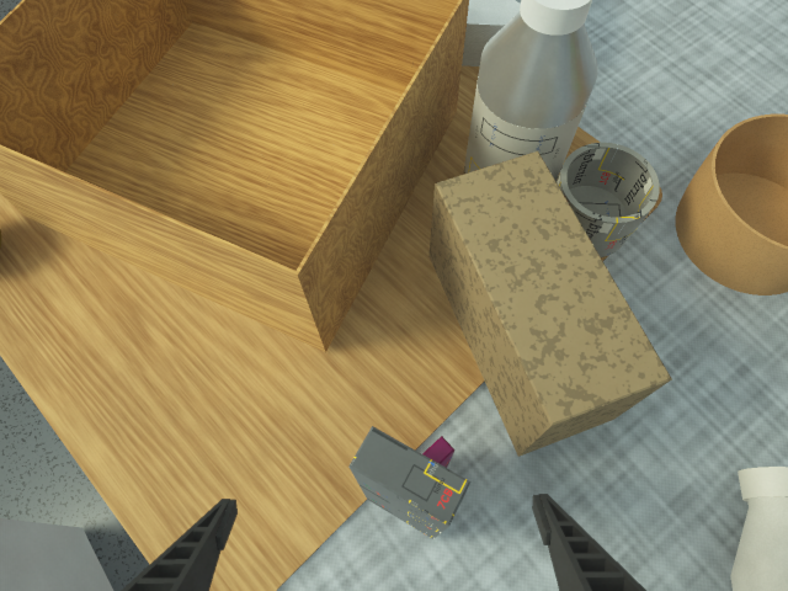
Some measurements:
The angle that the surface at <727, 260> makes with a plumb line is 3°.
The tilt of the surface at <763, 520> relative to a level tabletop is 62°.
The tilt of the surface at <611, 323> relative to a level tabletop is 0°.
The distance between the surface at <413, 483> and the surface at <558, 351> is 3.7 inches.
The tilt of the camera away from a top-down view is 25°.
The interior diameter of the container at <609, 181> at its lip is 1.9 inches.
